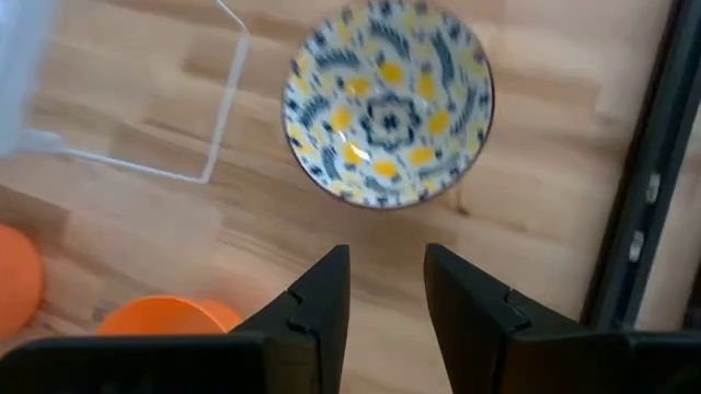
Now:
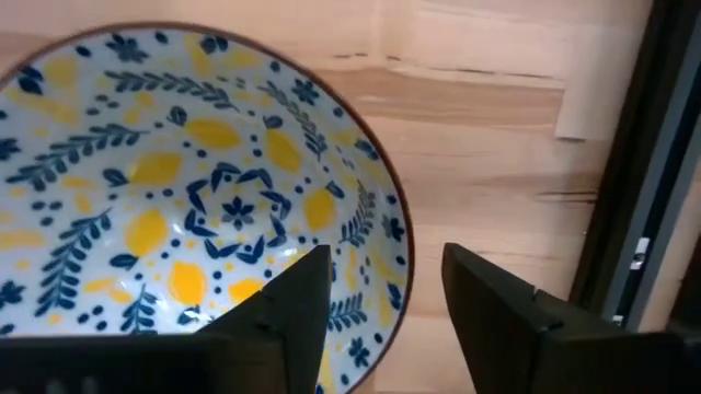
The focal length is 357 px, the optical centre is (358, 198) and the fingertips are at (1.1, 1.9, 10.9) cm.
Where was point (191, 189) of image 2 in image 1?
[369, 104]
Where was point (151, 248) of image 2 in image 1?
[341, 129]
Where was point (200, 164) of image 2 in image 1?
[379, 91]
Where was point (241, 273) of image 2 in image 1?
[383, 156]
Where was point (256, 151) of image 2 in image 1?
[411, 88]
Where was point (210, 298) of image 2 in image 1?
[363, 165]
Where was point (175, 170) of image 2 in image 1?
[366, 91]
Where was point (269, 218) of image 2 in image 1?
[407, 128]
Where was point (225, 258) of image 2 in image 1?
[375, 146]
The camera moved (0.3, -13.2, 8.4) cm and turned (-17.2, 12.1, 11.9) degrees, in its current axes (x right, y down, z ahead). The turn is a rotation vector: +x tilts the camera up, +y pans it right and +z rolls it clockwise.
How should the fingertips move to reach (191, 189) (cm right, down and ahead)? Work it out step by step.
Match in image 1: (369, 104)
Lens distortion: small
Without the rotation = (369, 104) rotated by (17.2, -12.1, -11.9) degrees = (253, -20)
Disparity in y = -20 - 189 = -209 px
Pixels from centre = -20 - 198 = -218 px
Depth = (focal length · move down - pixels from centre · move ahead) / disparity = (357 · (-13.2) - (-218) · 8.4) / (-209) = (-4712.4 - (-1831.2)) / (-209) = -2881.2 / (-209) = 13.8 cm
Right of the camera = (x - centre x) · depth / focal length = (191 - 358) · 13.8 / 357 = -6.5 cm
Down from the camera = (y - centre y) · depth / focal length = (189 - 198) · 13.8 / 357 = -0.3 cm
From the fingertips = (right, down, depth) - fingertips = (-6.5, -0.3, 13.8) - (1.1, 1.9, 10.9) = (-7.6, -2.2, 2.9) cm
Between the fingers? no
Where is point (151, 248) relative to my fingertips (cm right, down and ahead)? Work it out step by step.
Match in image 1: (341, 129)
Lens distortion: small
Without the rotation = (341, 129) rotated by (17.2, -12.1, -11.9) degrees = (228, 17)
Disparity in y = 17 - 248 = -231 px
Pixels from centre = 17 - 198 = -181 px
Depth = (focal length · move down - pixels from centre · move ahead) / disparity = (357 · (-13.2) - (-181) · 8.4) / (-231) = (-4712.4 - (-1520.4)) / (-231) = -3192 / (-231) = 13.8 cm
Right of the camera = (x - centre x) · depth / focal length = (151 - 358) · 13.8 / 357 = -8.0 cm
Down from the camera = (y - centre y) · depth / focal length = (248 - 198) · 13.8 / 357 = 1.9 cm
From the fingertips = (right, down, depth) - fingertips = (-8.0, 1.9, 13.8) - (1.1, 1.9, 10.9) = (-9.1, 0.0, 2.9) cm
Between the fingers? no
